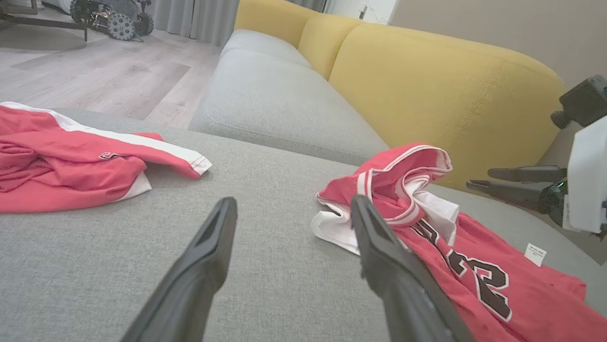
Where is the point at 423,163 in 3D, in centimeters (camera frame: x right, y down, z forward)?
(15.8, -0.9, 38.5)

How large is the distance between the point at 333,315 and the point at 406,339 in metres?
0.209

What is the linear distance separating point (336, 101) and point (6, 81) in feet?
4.661

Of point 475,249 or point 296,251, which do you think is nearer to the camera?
point 296,251

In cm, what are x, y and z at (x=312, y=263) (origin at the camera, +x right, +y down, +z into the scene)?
(0.9, 9.4, 29.1)

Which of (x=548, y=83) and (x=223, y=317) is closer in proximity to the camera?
(x=223, y=317)

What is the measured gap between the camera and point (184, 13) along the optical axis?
3.199 meters

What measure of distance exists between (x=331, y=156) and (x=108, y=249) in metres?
0.555

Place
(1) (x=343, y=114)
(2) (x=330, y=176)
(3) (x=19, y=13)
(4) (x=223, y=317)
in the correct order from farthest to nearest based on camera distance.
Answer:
(3) (x=19, y=13)
(1) (x=343, y=114)
(2) (x=330, y=176)
(4) (x=223, y=317)

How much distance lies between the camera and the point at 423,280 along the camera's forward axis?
0.069 metres

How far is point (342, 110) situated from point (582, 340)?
0.828 metres

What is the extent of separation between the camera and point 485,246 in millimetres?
409

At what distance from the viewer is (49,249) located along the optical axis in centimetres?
21.6

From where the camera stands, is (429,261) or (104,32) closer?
(429,261)

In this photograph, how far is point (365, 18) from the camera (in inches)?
85.19

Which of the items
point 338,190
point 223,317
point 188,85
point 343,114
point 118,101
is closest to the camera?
point 223,317

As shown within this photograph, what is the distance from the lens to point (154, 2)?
10.145 ft

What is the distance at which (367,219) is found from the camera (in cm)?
9.2

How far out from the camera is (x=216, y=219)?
0.297 feet

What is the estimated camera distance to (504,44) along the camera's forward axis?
99.6 cm

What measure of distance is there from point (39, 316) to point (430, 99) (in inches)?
34.61

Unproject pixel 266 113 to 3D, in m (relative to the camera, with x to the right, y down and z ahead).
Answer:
(-0.093, -0.144, 0.728)
